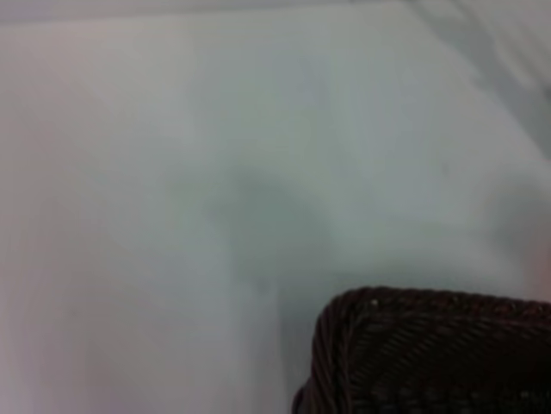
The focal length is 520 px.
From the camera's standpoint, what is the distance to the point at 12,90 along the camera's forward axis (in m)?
0.378

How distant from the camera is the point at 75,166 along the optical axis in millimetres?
363

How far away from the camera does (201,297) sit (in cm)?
34.6

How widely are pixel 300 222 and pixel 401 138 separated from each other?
5.99 inches

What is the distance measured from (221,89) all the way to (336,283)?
0.627 feet

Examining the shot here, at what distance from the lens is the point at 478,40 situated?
0.617m

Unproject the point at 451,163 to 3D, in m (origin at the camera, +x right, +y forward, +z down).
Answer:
(0.170, 0.494, -0.043)

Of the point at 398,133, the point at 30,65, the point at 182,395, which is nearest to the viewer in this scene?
the point at 182,395

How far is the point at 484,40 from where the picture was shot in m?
0.622

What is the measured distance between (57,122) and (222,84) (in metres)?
0.141

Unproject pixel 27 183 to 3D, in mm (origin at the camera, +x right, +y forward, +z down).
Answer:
(-158, 346, -17)

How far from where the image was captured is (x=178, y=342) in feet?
1.071

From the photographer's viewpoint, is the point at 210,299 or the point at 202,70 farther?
the point at 202,70

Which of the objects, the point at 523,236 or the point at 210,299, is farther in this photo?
the point at 523,236

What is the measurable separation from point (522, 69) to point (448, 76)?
12.0 cm

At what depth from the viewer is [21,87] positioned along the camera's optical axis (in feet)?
1.252

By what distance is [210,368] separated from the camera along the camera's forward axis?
325 mm

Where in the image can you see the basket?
(430, 354)
